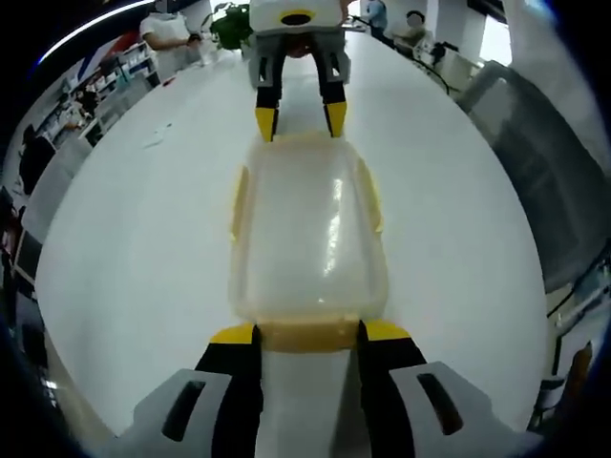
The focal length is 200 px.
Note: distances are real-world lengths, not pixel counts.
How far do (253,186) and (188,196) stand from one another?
73 mm

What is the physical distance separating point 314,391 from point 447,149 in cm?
28.5

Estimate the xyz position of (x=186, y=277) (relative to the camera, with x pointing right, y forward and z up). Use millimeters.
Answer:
(-99, 137, -38)

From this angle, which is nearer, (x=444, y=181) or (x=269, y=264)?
(x=269, y=264)

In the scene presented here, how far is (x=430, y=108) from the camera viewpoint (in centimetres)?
25.6

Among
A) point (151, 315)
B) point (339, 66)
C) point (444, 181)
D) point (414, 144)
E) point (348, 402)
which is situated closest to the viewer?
point (348, 402)

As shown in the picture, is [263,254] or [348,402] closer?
[348,402]

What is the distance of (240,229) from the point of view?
0.510ft

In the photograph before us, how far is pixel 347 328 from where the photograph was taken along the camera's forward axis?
0.346 feet

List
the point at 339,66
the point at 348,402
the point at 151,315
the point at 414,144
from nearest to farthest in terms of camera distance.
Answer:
the point at 348,402
the point at 151,315
the point at 339,66
the point at 414,144

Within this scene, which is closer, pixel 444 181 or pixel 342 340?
pixel 342 340

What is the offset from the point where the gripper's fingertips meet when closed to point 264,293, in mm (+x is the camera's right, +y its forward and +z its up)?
(-28, 6, 7)

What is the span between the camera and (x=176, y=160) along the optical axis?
0.214 meters

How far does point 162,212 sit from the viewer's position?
172 millimetres

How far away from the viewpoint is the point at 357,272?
0.441 feet

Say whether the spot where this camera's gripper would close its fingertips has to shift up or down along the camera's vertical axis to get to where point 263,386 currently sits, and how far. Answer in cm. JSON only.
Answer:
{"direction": "down", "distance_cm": 5.1}

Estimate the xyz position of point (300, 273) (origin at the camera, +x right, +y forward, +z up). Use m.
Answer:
(-0.007, 0.136, -0.030)

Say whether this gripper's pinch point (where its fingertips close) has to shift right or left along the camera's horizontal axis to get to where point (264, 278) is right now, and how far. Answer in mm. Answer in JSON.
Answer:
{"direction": "left", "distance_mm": 29}

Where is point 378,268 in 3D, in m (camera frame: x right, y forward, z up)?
(0.048, 0.135, -0.027)

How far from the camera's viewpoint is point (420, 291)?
12.4cm

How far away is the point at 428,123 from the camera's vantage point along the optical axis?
22.8 centimetres

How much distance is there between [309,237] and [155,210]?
174 millimetres

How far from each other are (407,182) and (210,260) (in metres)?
0.184

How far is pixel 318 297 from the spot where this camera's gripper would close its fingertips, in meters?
0.010

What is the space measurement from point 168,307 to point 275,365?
97mm

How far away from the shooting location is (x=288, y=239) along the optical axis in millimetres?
150

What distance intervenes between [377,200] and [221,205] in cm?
13.6
